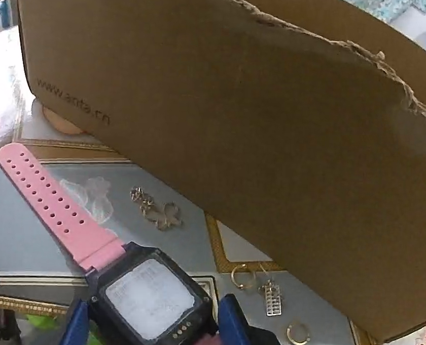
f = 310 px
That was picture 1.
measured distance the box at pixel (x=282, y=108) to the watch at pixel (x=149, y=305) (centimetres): 8.8
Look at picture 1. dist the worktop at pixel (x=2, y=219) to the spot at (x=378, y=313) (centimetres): 19.7
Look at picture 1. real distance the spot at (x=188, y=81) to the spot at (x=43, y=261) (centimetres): 10.3
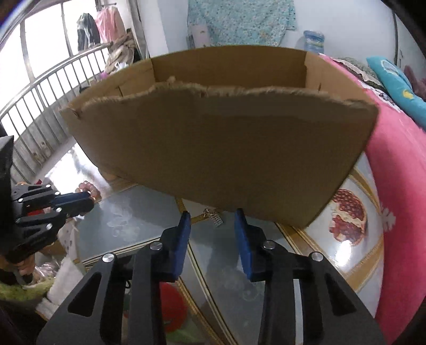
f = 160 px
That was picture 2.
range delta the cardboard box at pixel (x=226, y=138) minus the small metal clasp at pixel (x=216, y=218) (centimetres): -6.0
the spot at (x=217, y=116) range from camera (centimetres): 6.9
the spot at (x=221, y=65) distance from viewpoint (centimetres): 22.8
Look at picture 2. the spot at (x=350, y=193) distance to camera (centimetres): 12.4
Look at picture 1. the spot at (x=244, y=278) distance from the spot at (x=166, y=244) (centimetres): 4.2
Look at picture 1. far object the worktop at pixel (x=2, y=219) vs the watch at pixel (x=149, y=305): worktop
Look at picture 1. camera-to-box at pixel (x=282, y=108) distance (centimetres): 11.1
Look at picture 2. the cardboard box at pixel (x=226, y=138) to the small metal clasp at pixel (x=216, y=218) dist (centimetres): 8.2
